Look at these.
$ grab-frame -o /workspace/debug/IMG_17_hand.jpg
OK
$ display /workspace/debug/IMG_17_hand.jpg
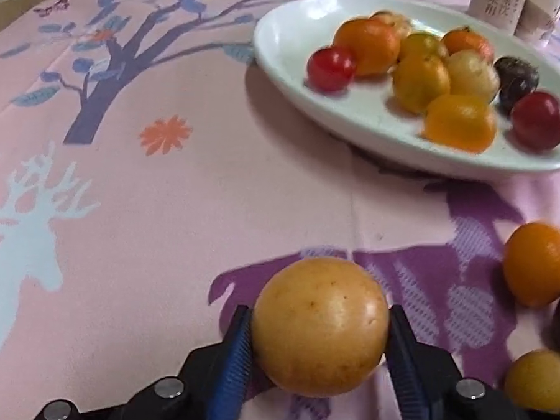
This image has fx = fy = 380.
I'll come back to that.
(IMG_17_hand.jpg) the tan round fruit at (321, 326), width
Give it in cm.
Roughly 4.0 cm
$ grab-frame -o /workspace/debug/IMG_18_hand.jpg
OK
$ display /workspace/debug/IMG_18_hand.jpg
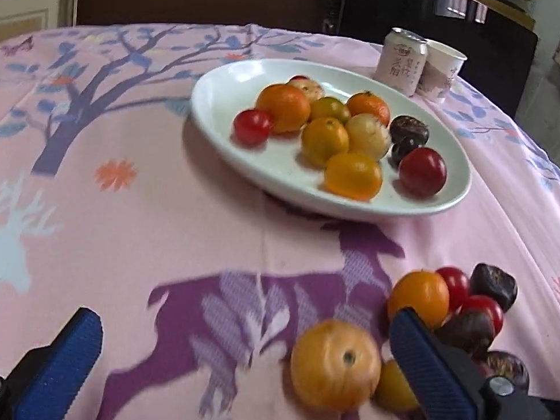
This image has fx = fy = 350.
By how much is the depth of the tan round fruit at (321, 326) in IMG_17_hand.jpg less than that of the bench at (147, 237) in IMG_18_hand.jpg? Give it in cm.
10.8 cm
